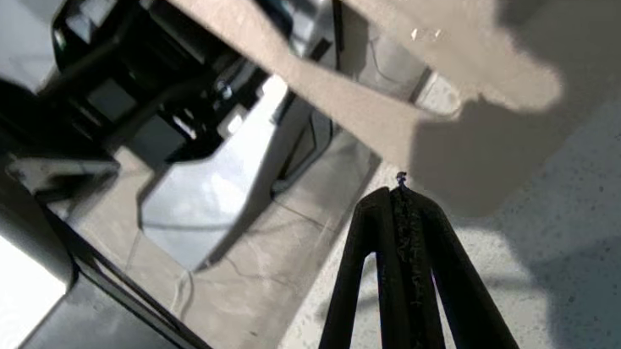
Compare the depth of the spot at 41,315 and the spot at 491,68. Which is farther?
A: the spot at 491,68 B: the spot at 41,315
B
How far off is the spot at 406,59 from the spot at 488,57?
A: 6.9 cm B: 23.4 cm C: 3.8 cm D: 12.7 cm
C
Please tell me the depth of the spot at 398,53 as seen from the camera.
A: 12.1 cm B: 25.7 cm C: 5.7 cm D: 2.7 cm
B
